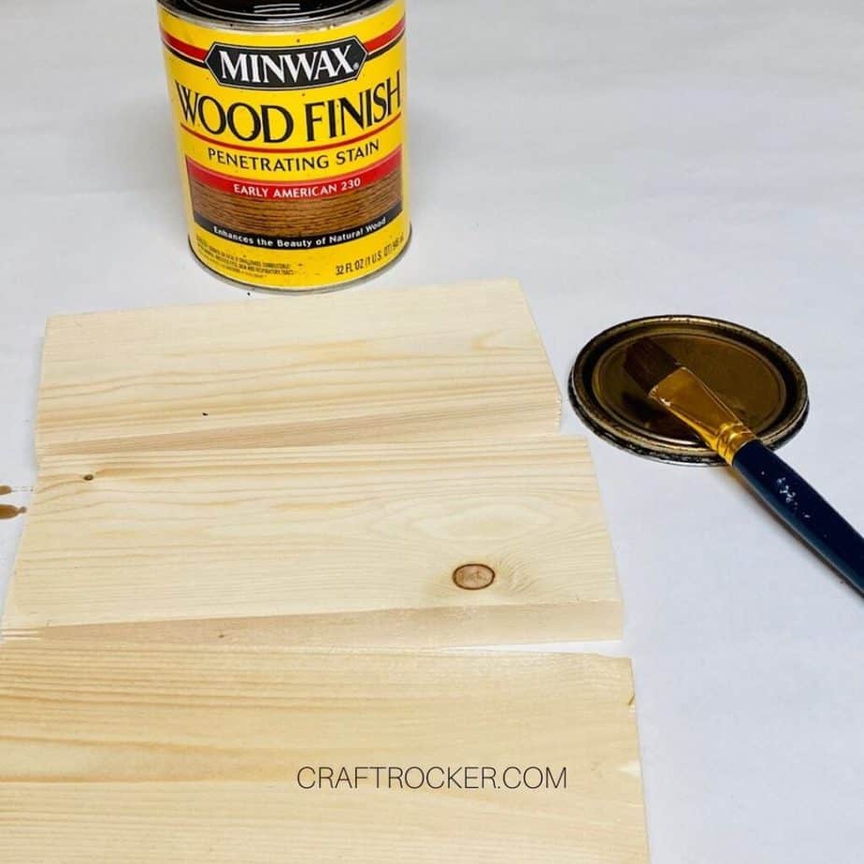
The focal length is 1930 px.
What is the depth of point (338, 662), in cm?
68.3
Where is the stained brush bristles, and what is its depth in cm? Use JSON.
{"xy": [649, 364], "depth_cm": 78.9}
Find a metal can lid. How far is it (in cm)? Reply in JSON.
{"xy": [712, 360], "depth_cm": 82.5}
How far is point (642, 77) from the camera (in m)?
1.058
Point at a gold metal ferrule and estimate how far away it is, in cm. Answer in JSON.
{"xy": [703, 412], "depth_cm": 76.7}
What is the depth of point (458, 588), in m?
0.703
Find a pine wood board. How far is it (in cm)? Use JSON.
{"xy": [297, 370], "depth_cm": 79.3}
